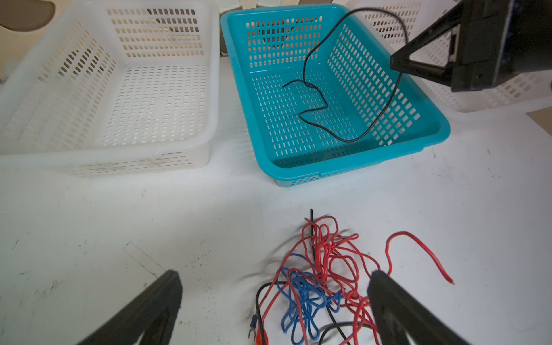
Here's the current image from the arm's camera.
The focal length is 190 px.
1. Is the teal basket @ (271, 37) less than 200 mm from where the fingers end? True or false?
False.
